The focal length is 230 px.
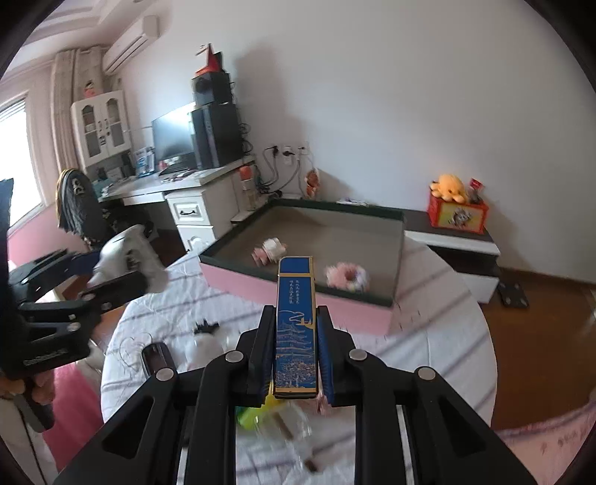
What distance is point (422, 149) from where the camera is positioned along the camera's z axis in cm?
102.3

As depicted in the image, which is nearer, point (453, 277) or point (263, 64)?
point (453, 277)

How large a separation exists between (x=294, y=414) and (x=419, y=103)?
1.360 metres

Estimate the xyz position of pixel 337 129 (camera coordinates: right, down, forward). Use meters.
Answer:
(0.247, -0.710, 1.142)

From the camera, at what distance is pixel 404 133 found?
1015 mm

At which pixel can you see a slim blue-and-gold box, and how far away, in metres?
(296, 328), 0.103 metres

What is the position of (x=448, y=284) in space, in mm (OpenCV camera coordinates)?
(235, 43, 290)

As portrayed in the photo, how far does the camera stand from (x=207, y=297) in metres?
0.334

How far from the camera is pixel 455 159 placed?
967 millimetres

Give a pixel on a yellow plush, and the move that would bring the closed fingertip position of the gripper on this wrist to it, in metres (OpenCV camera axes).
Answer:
(449, 188), offset (0.771, -0.371, 0.783)

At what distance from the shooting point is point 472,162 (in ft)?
3.041

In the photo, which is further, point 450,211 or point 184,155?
point 184,155

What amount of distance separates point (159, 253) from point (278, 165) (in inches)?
53.93

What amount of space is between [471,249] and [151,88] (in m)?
2.586

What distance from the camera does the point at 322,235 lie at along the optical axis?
0.442m

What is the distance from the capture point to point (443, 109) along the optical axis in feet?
2.764

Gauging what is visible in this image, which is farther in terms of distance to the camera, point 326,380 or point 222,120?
point 222,120

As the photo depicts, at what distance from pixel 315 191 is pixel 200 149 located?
714 mm

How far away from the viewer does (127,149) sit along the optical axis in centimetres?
170.6
